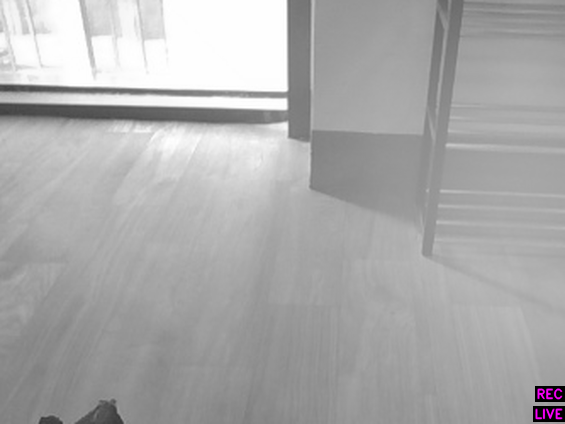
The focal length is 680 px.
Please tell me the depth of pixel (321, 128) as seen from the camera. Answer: 4.2ft.
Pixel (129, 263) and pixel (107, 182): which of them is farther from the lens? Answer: Pixel (107, 182).
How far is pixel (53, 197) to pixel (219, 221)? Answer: 1.1ft.
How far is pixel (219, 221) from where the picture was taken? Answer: 4.0ft.
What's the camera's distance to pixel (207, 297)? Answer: 3.3ft.
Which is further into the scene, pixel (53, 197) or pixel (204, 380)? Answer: Pixel (53, 197).
